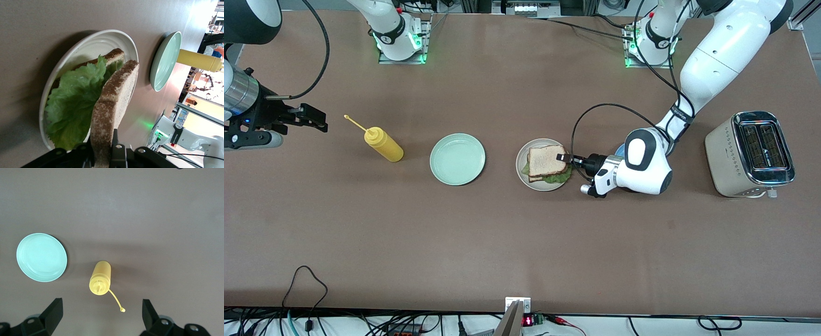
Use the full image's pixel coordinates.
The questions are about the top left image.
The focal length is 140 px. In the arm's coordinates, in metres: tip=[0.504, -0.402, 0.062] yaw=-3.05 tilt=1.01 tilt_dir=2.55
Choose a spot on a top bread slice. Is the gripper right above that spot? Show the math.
Top bread slice: pixel (112, 101)
Going straight down, the gripper lands at: (68, 110)
Offset right in the image ≈ 0.001 m
Offset up in the image ≈ 0.066 m
Image right, in the arm's axes = (cos(yaw), sin(yaw)) = (cos(-3.05), sin(-3.05)) = (-0.996, -0.091)
Image up, in the arm's axes = (-sin(yaw), cos(yaw)) = (0.091, -0.996)
Move = offset right × image right + offset up × image up = 0.001 × (-0.996, -0.091) + 0.066 × (0.091, -0.996) = (0.005, -0.066) m
Goal = tip + move = (0.504, -0.402) + (0.005, -0.066) = (0.509, -0.468) m
Length of the move = √(0.005² + (-0.066)²) = 0.066 m
Lined up (within 0.02 m)? 0.066 ≥ 0.02, so no
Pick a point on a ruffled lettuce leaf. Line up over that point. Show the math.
Ruffled lettuce leaf: pixel (75, 101)
Going straight down, the gripper lands at: (68, 110)
Offset right in the image ≈ -0.008 m, after correcting for the viewing angle (in raw pixels, the point is right of the landing spot)
Offset up in the image ≈ 0.046 m
Image right, in the arm's axes = (cos(yaw), sin(yaw)) = (cos(-3.05), sin(-3.05)) = (-0.996, -0.091)
Image up, in the arm's axes = (-sin(yaw), cos(yaw)) = (0.091, -0.996)
Move = offset right × image right + offset up × image up = -0.008 × (-0.996, -0.091) + 0.046 × (0.091, -0.996) = (0.012, -0.045) m
Goal = tip + move = (0.504, -0.402) + (0.012, -0.045) = (0.516, -0.447) m
Length of the move = √(0.012² + (-0.045)²) = 0.047 m
Lined up before the move (within 0.02 m)? 0.047 ≥ 0.02, so no
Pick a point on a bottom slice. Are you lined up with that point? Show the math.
Bottom slice: pixel (114, 55)
Going straight down, the gripper lands at: (68, 110)
Offset right in the image ≈ 0.087 m
Offset up in the image ≈ 0.059 m
Image right, in the arm's axes = (cos(yaw), sin(yaw)) = (cos(-3.05), sin(-3.05)) = (-0.996, -0.091)
Image up, in the arm's axes = (-sin(yaw), cos(yaw)) = (0.091, -0.996)
Move = offset right × image right + offset up × image up = 0.087 × (-0.996, -0.091) + 0.059 × (0.091, -0.996) = (-0.081, -0.067) m
Goal = tip + move = (0.504, -0.402) + (-0.081, -0.067) = (0.423, -0.469) m
Length of the move = √((-0.081)² + (-0.067)²) = 0.105 m
Lined up (within 0.02 m)? 0.105 ≥ 0.02, so no
